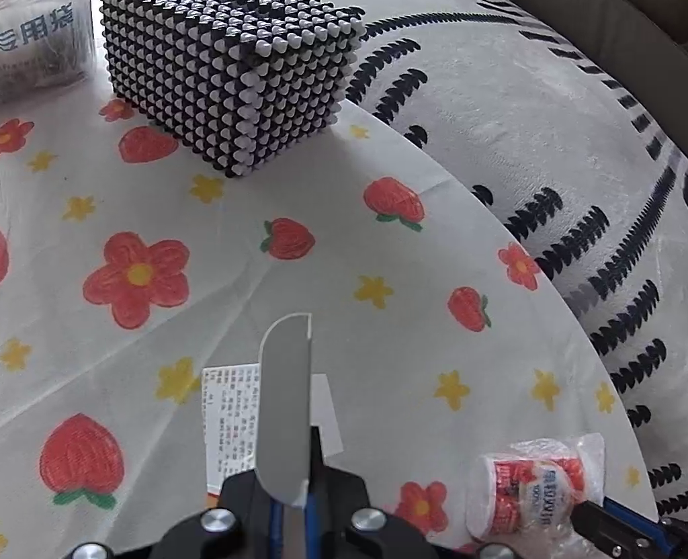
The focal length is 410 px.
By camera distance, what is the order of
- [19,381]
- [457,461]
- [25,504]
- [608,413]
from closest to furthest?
[25,504] < [19,381] < [457,461] < [608,413]

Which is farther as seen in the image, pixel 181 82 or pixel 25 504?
pixel 181 82

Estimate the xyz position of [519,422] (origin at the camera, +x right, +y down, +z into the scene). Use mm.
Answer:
(121, 91, 248)

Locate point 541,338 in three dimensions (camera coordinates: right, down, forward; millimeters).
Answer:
(153, 40, 291)

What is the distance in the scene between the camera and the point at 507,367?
26.7cm

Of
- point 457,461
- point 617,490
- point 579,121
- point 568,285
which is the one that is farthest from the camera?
point 579,121

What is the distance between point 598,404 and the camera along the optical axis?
10.92 inches

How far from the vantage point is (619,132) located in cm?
49.1

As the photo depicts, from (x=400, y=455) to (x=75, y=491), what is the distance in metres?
0.18

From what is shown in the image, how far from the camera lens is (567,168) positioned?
1.266ft

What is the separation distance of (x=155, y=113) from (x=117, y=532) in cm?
29.7

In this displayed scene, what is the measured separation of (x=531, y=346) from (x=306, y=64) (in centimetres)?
25.1

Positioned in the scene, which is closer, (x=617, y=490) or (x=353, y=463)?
(x=353, y=463)

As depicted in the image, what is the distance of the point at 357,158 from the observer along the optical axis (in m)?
0.33

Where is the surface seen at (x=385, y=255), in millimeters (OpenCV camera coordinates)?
(29, -17, 285)

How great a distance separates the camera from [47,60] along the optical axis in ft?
0.85

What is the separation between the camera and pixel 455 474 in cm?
21.8

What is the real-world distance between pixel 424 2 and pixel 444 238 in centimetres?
45.7

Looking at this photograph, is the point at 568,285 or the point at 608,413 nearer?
the point at 608,413

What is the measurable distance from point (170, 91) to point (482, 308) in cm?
27.4

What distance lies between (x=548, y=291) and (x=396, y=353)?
0.16 m

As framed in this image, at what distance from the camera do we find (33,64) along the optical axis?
0.827 feet

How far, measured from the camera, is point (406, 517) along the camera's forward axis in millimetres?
197
